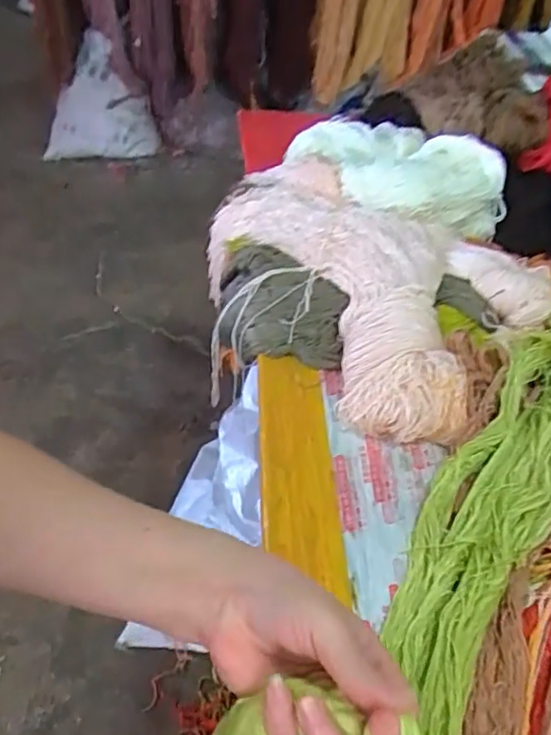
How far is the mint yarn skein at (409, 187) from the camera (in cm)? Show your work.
Opposite edges: (293, 139), (506, 209)
True span ≈ 28.4 cm
Span in pixels = √((506 − 293)² + (209 − 139)²) = 224 px
Focal length ≈ 620 px
Distance = focal length × true span / span in pixels = 620 × 28.4 / 224 = 78.6 cm
